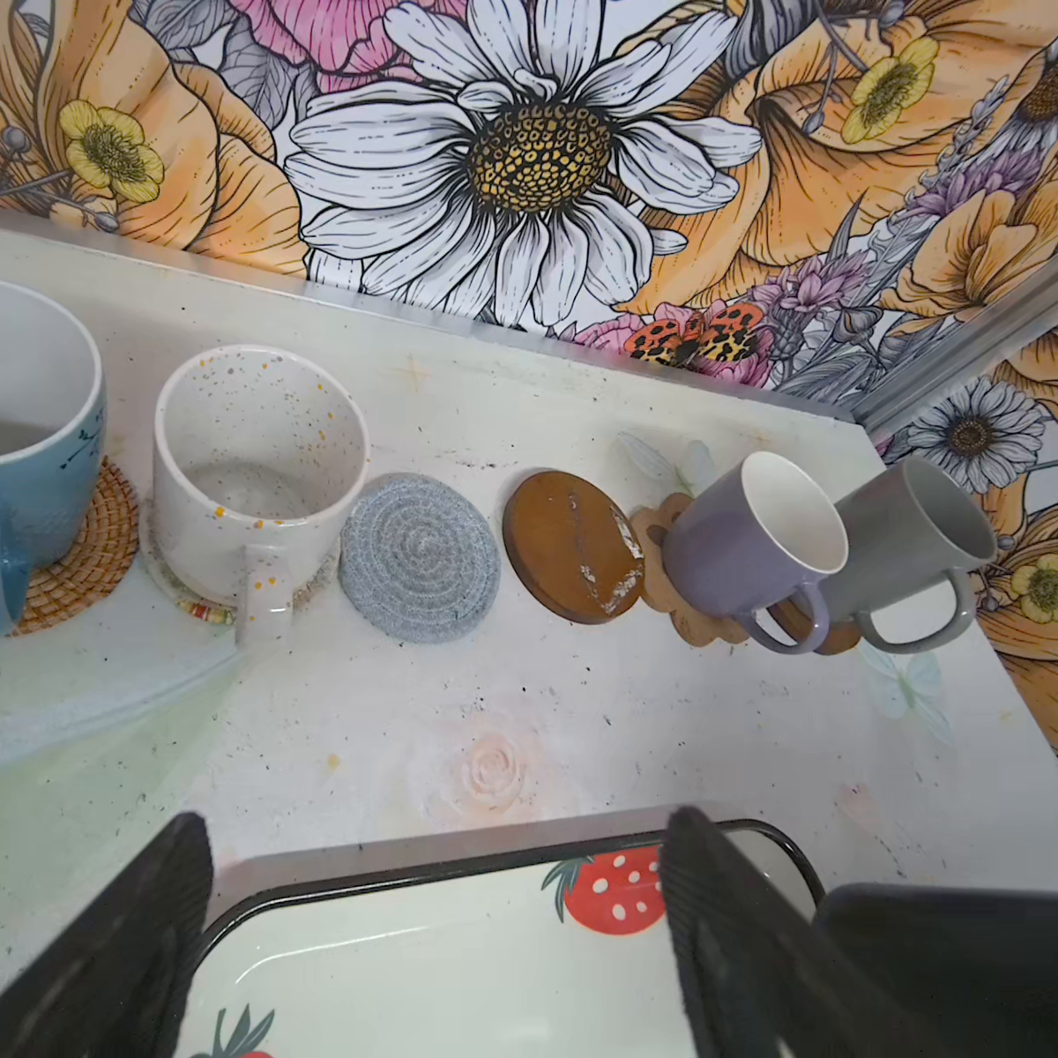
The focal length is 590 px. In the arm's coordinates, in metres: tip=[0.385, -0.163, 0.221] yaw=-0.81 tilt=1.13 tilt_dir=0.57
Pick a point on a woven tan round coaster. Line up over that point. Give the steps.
Woven tan round coaster: at (76, 588)
Going straight down, the gripper lands at: (257, 926)
Gap right in the image ≈ -0.104 m
Gap up in the image ≈ 0.127 m
Image right, in the arm's axes = (cos(yaw), sin(yaw)) = (cos(-0.81), sin(-0.81)) = (0.689, -0.724)
Image up, in the arm's axes = (-sin(yaw), cos(yaw)) = (0.724, 0.689)
Move = gap right * image right + gap up * image up = -0.104 * (0.689, -0.724) + 0.127 * (0.724, 0.689) = (0.020, 0.163) m
Goal = tip + move = (0.385, -0.163) + (0.020, 0.163) = (0.405, 0.000) m
Distance to move = sqrt(0.020^2 + 0.163^2) = 0.164 m
Lined up before moving (within 0.02 m)? 0.164 >= 0.02, so no
